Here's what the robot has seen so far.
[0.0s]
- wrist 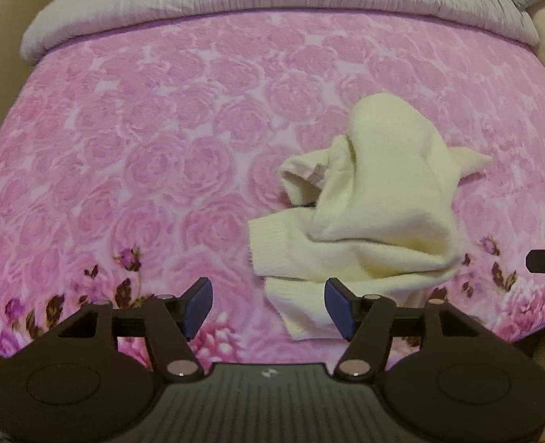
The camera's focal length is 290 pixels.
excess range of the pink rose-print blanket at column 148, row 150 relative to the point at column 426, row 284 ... 21.2 cm
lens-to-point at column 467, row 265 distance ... 41.0 cm
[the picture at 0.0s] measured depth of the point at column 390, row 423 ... 4.3 cm
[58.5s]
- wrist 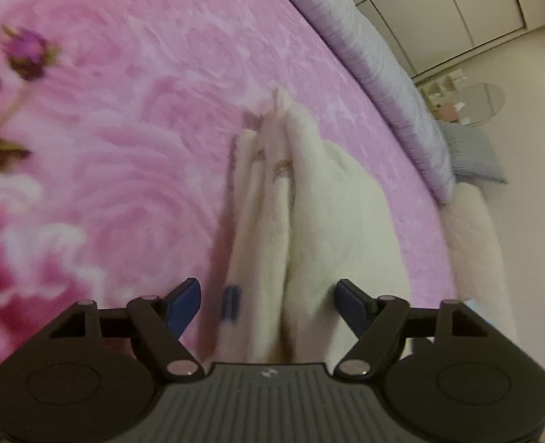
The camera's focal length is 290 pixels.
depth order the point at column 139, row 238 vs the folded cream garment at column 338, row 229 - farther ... The folded cream garment at column 338, row 229
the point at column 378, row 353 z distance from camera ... 6.7 cm
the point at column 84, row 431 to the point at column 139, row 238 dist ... 11.6 cm
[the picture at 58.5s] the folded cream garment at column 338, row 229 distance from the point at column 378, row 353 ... 11.5 cm
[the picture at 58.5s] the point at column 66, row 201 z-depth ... 11.3 cm
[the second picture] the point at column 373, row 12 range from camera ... 164.0 cm
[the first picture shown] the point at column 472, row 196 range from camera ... 46.3 cm
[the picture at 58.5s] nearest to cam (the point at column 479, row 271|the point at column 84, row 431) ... The point at column 84, row 431
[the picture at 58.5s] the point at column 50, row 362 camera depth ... 5.0 cm
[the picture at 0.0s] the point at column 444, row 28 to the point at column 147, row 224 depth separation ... 24.7 cm
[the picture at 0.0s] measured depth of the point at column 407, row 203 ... 29.9 cm
